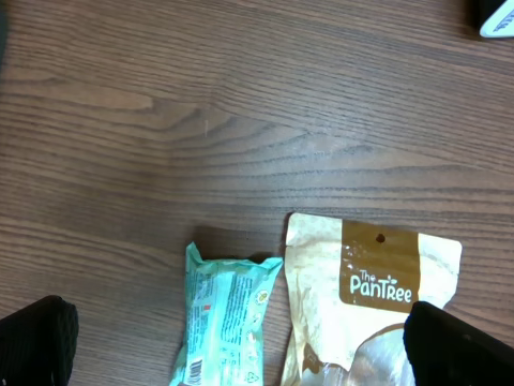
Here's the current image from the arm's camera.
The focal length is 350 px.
- To spot the PanTree pouch at (363, 268) near the end of an edge-to-edge sweep of the photo, should the sweep begin at the left or right edge?
Options: right | left
- left
- Would nudging the teal packet at (228, 284) rightward in the camera's view give it more room from the PanTree pouch at (363, 268)?
Options: yes | no
- no
